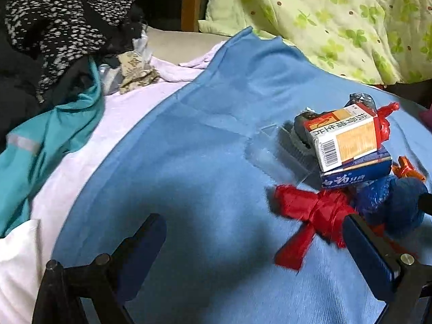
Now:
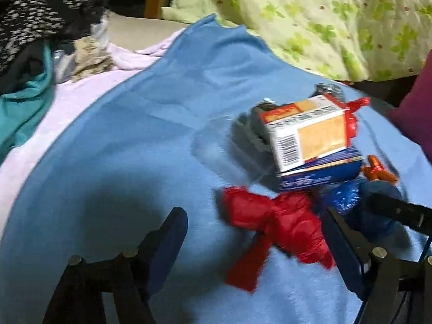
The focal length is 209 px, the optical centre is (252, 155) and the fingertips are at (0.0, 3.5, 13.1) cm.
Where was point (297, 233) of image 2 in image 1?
[336, 222]
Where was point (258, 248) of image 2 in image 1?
[304, 235]
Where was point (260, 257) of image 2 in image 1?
[305, 242]
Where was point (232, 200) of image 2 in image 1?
[282, 196]
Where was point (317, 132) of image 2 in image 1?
[352, 137]
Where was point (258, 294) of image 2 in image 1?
[302, 274]
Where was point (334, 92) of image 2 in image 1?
[365, 100]
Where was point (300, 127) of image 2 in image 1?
[338, 133]
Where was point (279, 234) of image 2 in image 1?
[321, 224]
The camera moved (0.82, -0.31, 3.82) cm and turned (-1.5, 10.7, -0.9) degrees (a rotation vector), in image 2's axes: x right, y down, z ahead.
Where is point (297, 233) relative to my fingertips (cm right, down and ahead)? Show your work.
In image 1: (336, 222)
Lens distortion: large, but it has little effect on this depth
With the camera's turn undone = (336, 222) rotated by (1.5, -10.7, 0.9) degrees = (292, 214)
Shift in y = 214 - 233 = -19 px
Pixels from centre = 214 - 155 = 59 px
Depth = (focal length * move down - pixels from centre * move ahead) / shift = (209 * (-0.31) - 59 * 3.82) / (-19) = (-64.79 - 225.38) / (-19) = -290.17 / (-19) = 15.3 cm
Right of the camera ≈ 3.5 cm
Down from the camera ≈ 6.1 cm
From the fingertips = (right, down, depth) - fingertips = (3.5, 6.1, 15.3) - (0.0, 3.5, 13.1) = (3.5, 2.6, 2.2) cm
Between the fingers? no
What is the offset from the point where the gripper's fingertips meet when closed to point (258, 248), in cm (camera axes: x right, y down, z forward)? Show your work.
In image 1: (304, 235)
Lens distortion: small
With the camera's turn undone = (304, 235) rotated by (1.5, -10.7, 0.9) degrees = (262, 227)
Shift in y = 227 - 248 = -21 px
Pixels from centre = 227 - 155 = 72 px
Depth = (focal length * move down - pixels from centre * move ahead) / shift = (209 * (-0.31) - 72 * 3.82) / (-21) = (-64.79 - 275.04) / (-21) = -339.83 / (-21) = 16.2 cm
Right of the camera ≈ 0.5 cm
Down from the camera ≈ 7.8 cm
From the fingertips = (right, down, depth) - fingertips = (0.5, 7.8, 16.2) - (0.0, 3.5, 13.1) = (0.5, 4.3, 3.1) cm
Between the fingers? no
